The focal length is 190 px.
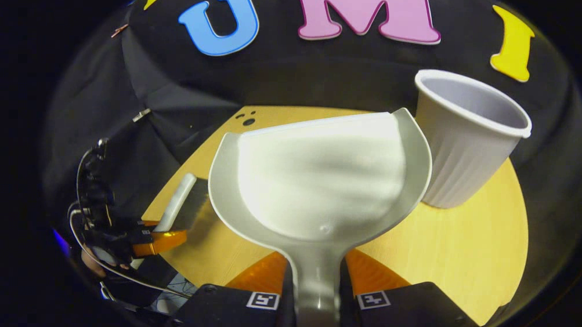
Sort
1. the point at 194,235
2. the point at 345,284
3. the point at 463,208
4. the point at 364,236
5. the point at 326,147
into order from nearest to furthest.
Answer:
the point at 345,284, the point at 364,236, the point at 326,147, the point at 463,208, the point at 194,235

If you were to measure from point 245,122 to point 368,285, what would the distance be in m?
0.693

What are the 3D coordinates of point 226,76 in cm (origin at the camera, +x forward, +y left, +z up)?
(61.6, 26.3, 37.6)

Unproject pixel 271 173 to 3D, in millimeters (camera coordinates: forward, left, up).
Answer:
(185, 20, -11)

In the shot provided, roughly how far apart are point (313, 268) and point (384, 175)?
108 millimetres

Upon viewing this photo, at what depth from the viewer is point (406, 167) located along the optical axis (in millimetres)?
143

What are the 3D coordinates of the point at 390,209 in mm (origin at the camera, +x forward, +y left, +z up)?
(134, -81, -43)

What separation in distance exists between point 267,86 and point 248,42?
21.6 cm

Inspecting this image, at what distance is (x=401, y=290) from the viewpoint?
0.180 feet

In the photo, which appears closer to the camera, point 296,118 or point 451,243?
point 451,243

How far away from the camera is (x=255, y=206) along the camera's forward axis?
173mm

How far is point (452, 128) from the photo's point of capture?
16.1cm

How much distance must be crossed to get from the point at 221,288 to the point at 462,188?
0.339 meters

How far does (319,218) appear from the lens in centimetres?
15.2

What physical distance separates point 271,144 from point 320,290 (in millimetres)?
156

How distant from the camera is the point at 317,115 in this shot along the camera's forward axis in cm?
60.3

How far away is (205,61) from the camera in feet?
1.819

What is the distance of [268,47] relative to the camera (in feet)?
1.544

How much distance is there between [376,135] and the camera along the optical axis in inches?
6.40

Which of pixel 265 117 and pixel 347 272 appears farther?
pixel 265 117

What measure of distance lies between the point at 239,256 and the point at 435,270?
1.156 ft

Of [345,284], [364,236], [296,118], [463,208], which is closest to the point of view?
[345,284]

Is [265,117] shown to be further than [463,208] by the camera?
Yes
